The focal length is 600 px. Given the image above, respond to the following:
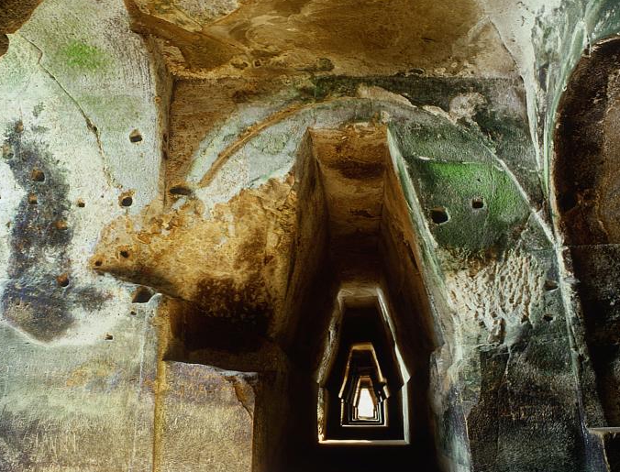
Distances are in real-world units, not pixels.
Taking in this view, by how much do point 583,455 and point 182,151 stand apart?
3.04m

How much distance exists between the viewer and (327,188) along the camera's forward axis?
5.03 metres

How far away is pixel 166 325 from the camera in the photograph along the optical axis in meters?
3.74

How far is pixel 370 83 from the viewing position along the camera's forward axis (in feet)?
13.3

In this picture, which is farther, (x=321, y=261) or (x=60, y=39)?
(x=321, y=261)

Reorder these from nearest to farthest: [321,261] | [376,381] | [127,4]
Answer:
[127,4]
[321,261]
[376,381]

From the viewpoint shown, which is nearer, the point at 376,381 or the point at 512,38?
the point at 512,38

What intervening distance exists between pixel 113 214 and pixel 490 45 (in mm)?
2669

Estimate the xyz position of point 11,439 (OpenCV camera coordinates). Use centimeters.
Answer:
(-176, 120, 359)

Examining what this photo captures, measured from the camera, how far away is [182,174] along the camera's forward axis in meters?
4.00

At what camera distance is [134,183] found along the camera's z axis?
393cm

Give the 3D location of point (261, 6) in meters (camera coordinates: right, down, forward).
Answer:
(-0.28, -1.33, 3.40)

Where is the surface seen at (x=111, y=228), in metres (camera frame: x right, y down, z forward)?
(-1.30, -0.05, 3.91)

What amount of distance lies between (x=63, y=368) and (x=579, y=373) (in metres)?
3.07

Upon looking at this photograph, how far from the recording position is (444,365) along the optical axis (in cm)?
424

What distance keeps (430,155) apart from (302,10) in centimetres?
126

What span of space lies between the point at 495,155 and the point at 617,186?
0.74 meters

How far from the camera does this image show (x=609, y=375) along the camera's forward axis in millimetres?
3526

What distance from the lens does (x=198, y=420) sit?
3593 millimetres

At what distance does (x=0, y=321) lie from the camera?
3793 millimetres

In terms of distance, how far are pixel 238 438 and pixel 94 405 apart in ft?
2.93

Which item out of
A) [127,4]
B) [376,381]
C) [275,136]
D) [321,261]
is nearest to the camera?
[127,4]

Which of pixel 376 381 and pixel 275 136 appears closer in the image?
pixel 275 136
